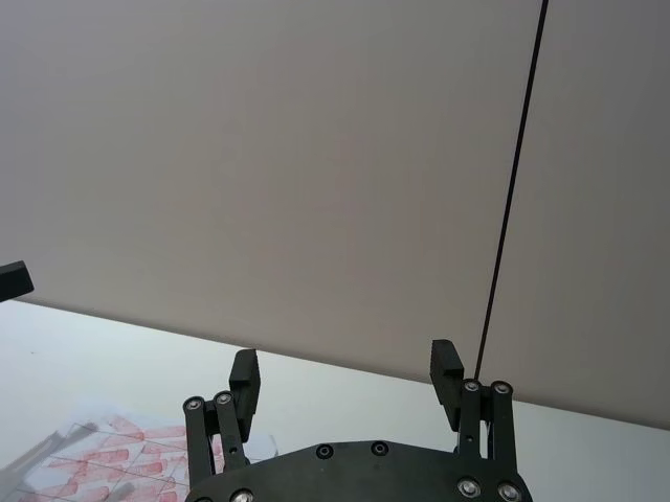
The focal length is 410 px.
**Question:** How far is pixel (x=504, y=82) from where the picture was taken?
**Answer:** approx. 32.2 cm

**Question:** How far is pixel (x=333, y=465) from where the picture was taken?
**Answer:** approx. 9.8 cm

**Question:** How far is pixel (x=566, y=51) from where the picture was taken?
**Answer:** approx. 30.1 cm

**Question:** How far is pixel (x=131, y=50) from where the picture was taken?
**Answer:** approx. 42.5 cm

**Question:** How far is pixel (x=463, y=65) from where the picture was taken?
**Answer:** approx. 32.8 cm

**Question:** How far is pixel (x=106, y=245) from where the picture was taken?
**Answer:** approx. 54.4 cm

